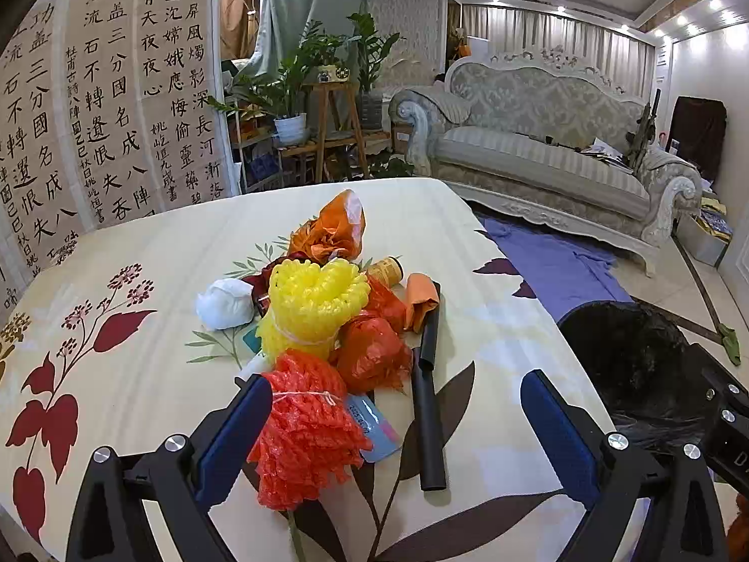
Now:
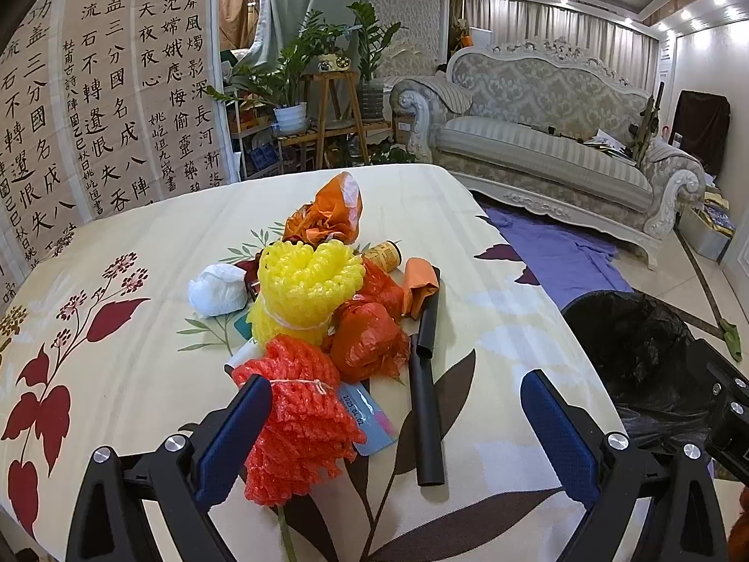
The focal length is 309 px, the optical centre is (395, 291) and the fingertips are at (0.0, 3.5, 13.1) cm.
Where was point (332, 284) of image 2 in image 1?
[340, 302]
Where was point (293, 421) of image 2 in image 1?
[305, 430]
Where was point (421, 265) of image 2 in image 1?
[422, 281]
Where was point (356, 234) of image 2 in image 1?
[359, 250]
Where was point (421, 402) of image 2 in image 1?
[423, 412]
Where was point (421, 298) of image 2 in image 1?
[423, 313]
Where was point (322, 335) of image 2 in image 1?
[329, 349]
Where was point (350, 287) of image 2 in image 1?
[357, 305]
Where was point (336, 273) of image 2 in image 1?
[343, 291]
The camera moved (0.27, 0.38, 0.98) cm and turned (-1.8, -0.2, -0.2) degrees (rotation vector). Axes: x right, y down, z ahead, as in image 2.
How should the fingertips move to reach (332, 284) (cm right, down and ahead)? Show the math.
Match in image 1: (340, 302)
Lens distortion: small
With the camera's turn undone = (340, 302) rotated by (1.8, 0.2, 0.2) degrees = (341, 292)
Shift in x = 341 - 332 = 9 px, too small to triangulate
Estimated depth ≈ 14.3 cm
Right of the camera = (x - centre x) · depth / focal length = (332 - 395) · 14.3 / 309 = -2.9 cm
Down from the camera = (y - centre y) · depth / focal length = (284 - 291) · 14.3 / 309 = -0.3 cm
Offset = (right, down, depth) - fingertips = (-2.9, -0.3, 14.3) - (0.0, 3.5, 13.1) = (-2.9, -3.8, 1.2) cm
Would the fingertips close on that exact spot? no
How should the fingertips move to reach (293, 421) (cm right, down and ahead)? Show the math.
Match in image 1: (305, 430)
Lens distortion: too large to triangulate
Estimated depth ≈ 10.7 cm
Right of the camera ≈ -3.9 cm
Down from the camera ≈ 5.0 cm
Offset = (right, down, depth) - fingertips = (-3.9, 5.0, 10.7) - (0.0, 3.5, 13.1) = (-3.9, 1.5, -2.4) cm
Would the fingertips close on that exact spot? maybe
